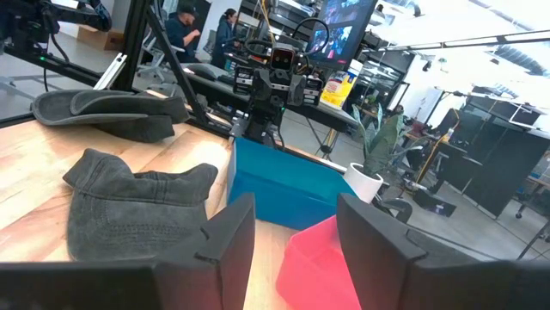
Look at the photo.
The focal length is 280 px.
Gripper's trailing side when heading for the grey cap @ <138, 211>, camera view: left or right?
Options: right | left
right
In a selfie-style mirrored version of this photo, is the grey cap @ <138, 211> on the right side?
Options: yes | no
yes
